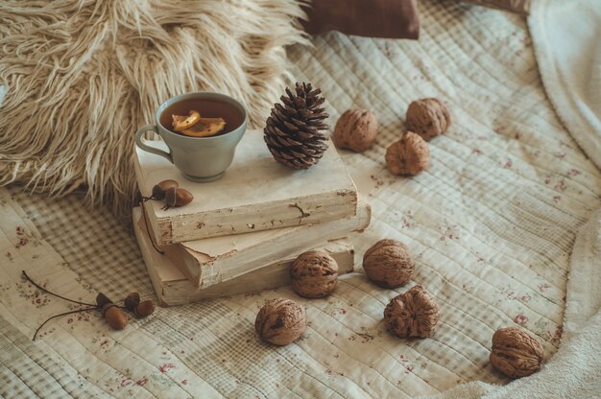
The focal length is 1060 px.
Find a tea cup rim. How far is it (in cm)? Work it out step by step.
Pixel: (205, 97)
Opposite edges: (155, 113), (246, 111)
Size in the image = √((246 - 155)² + (113 - 111)²) = 91 px
Actual size ≈ 7.0 cm
Distance = focal length · actual size / size in the image = 1060 · 7.0 / 91 = 81.5 cm
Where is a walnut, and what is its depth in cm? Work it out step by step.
Pixel: (412, 314)
Opposite edges: (385, 322), (438, 306)
Size in the image = √((438 - 385)² + (322 - 306)²) = 55 px
Actual size ≈ 4.0 cm
Distance = focal length · actual size / size in the image = 1060 · 4.0 / 55 = 77.1 cm
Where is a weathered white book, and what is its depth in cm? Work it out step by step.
Pixel: (255, 248)
Opposite edges: (177, 266), (371, 218)
Size in the image = √((371 - 177)² + (266 - 218)²) = 200 px
Actual size ≈ 15.1 cm
Distance = focal length · actual size / size in the image = 1060 · 15.1 / 200 = 80.0 cm
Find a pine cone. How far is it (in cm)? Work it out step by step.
Pixel: (298, 128)
Opposite edges: (292, 167), (303, 82)
Size in the image = √((303 - 292)² + (167 - 82)²) = 86 px
Actual size ≈ 6.5 cm
Distance = focal length · actual size / size in the image = 1060 · 6.5 / 86 = 80.1 cm
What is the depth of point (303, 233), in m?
0.817
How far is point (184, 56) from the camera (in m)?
0.879
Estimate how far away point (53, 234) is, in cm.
83.8
